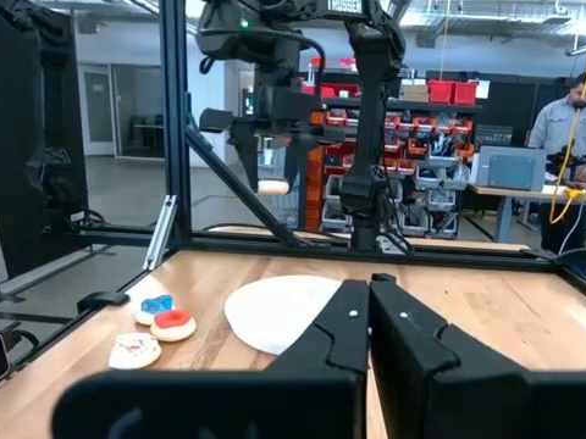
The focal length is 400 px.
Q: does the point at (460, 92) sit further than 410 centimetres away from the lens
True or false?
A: false
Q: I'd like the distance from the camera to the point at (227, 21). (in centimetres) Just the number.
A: 43.6
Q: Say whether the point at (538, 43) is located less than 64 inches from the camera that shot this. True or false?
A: false
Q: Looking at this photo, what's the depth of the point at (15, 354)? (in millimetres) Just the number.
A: 446
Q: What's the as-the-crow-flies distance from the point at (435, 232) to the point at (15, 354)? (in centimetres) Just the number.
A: 201.1
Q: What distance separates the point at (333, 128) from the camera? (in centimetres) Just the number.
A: 52.9
